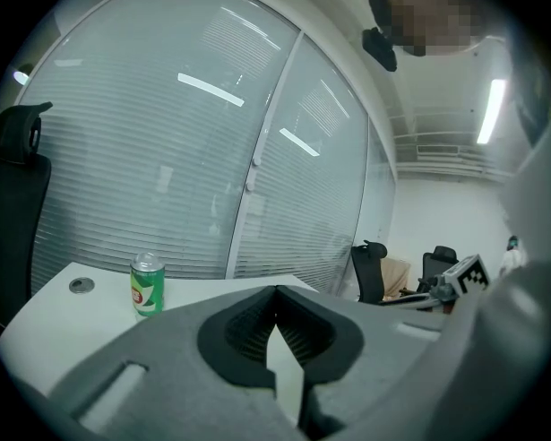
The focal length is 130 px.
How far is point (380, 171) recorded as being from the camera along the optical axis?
1.458 m

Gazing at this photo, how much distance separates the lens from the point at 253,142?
46.3cm

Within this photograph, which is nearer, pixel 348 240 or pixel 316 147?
pixel 316 147

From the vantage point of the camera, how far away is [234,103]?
0.391 m

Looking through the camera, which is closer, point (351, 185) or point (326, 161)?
point (326, 161)

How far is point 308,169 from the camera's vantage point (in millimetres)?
651

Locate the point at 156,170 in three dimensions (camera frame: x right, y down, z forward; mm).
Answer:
(-345, -145, 305)

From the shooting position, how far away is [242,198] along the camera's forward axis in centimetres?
46.2

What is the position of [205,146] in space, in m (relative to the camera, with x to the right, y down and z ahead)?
(-0.224, -0.237, 0.374)

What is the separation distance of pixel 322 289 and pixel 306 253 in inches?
17.96

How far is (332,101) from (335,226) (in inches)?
34.65

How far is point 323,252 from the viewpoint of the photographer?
850 mm

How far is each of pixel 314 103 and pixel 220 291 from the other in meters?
0.992

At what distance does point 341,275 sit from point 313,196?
86.6 centimetres

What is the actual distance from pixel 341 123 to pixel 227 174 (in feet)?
3.013

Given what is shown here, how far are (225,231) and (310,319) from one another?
444mm

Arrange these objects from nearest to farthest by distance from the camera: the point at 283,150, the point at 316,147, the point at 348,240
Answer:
the point at 283,150, the point at 316,147, the point at 348,240

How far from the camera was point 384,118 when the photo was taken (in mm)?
1623

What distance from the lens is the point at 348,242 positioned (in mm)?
1066

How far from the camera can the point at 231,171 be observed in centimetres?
44.0

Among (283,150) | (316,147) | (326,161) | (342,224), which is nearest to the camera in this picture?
(283,150)

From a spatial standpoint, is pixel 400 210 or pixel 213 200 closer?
pixel 213 200

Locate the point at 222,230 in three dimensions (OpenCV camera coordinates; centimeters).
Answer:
(-18.5, 3.6, 45.4)
